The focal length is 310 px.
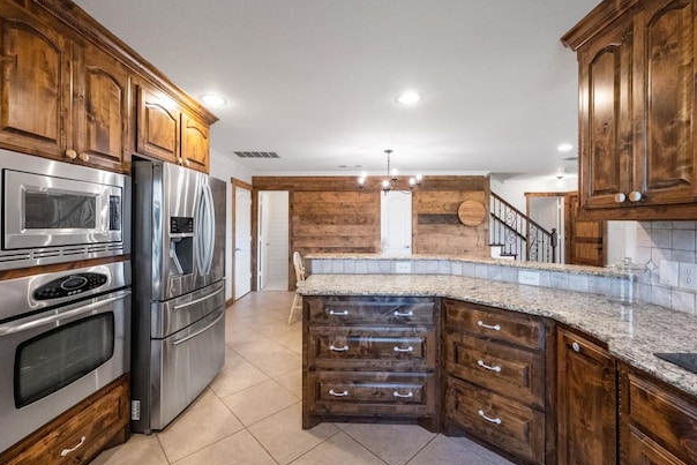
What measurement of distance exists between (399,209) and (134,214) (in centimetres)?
478

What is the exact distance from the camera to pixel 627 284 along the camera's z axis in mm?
1692

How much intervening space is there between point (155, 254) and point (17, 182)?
2.44 ft

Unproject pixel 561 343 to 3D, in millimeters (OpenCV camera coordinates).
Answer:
(1000, 522, 1474)

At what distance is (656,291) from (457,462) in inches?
55.7

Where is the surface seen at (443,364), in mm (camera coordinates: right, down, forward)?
(587, 814, 1925)

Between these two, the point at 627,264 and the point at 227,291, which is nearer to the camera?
the point at 627,264

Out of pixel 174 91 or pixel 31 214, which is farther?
pixel 174 91

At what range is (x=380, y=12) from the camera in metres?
1.50

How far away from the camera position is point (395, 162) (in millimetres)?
5034

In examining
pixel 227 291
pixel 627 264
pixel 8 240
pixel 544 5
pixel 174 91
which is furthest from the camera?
pixel 227 291

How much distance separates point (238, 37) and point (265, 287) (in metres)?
5.32

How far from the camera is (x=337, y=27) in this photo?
63.2 inches

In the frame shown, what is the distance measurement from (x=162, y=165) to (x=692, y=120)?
2474mm

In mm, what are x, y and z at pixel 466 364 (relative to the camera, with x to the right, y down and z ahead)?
(690, 770, 1822)

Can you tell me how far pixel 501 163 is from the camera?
5.18 m

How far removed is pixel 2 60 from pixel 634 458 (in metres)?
2.74

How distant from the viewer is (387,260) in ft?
8.66

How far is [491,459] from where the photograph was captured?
5.72 ft

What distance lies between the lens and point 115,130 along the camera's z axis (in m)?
1.77

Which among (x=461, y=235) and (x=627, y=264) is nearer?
(x=627, y=264)

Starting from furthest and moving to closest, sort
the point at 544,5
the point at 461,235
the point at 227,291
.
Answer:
1. the point at 461,235
2. the point at 227,291
3. the point at 544,5

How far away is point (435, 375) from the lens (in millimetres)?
1935
